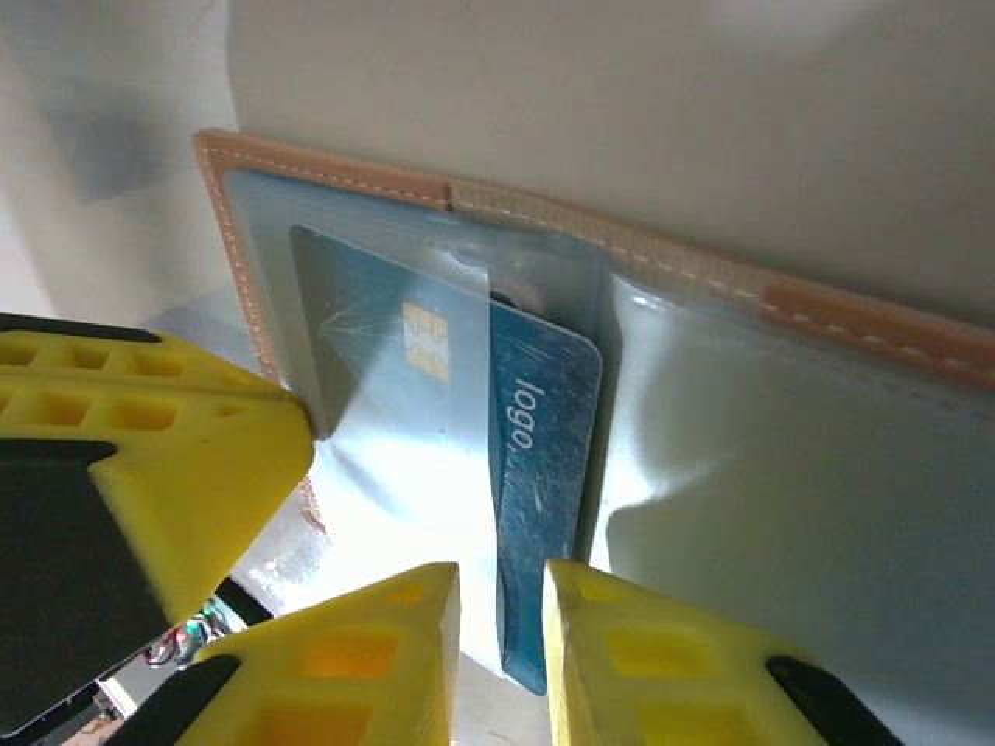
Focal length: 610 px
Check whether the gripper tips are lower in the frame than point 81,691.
no
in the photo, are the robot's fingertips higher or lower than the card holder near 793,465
lower
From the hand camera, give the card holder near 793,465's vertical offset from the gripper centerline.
3.1 centimeters up
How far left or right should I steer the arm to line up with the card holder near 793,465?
3.3 centimeters right
